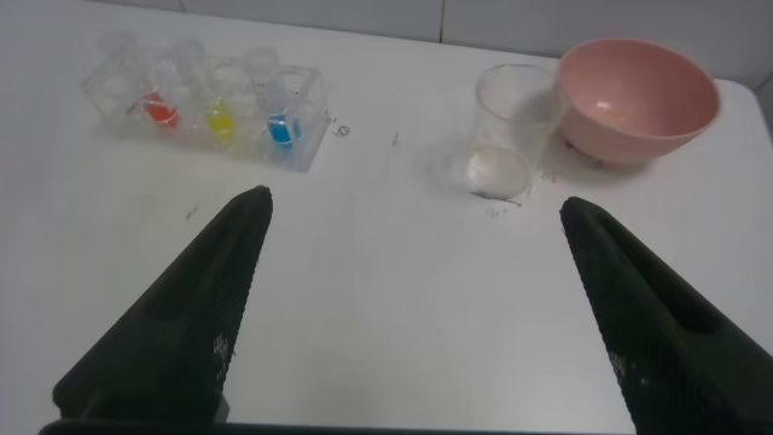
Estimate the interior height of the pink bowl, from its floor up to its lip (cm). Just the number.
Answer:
6.6
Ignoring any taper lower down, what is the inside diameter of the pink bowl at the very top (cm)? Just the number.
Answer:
14.2
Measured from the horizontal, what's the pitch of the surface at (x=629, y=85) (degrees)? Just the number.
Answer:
58
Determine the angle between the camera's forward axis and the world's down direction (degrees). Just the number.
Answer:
33
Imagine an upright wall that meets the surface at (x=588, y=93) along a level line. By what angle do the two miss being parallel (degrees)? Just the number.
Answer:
36
